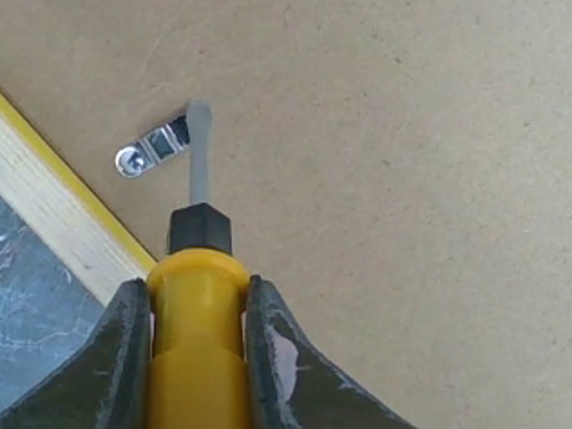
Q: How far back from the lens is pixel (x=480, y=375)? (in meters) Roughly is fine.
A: Depth: 0.21 meters.
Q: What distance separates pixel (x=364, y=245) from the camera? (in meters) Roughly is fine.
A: Pixel (x=364, y=245) sits about 0.20 meters away.
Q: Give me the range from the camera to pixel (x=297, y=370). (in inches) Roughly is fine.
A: I'd estimate 4 inches.
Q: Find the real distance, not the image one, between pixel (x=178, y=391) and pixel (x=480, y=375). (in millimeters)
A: ~125 millimeters
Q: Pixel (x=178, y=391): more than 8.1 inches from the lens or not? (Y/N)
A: N
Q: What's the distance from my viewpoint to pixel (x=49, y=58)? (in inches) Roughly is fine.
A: About 7 inches.
